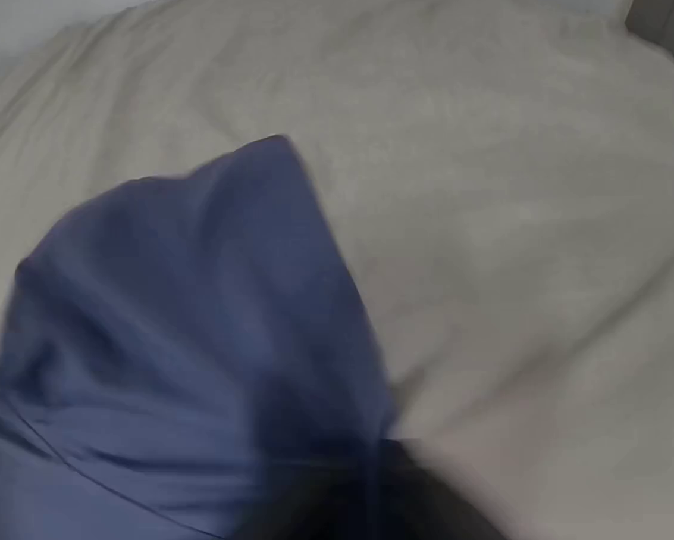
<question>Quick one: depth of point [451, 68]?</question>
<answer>0.219 m.</answer>
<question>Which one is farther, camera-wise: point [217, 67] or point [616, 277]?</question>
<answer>Point [217, 67].</answer>
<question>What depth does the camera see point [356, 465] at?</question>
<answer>0.087 m.</answer>
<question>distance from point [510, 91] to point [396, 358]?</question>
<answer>0.208 m.</answer>
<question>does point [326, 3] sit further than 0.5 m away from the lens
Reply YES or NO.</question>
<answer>NO.</answer>
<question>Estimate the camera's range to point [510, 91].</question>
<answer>0.200 m.</answer>
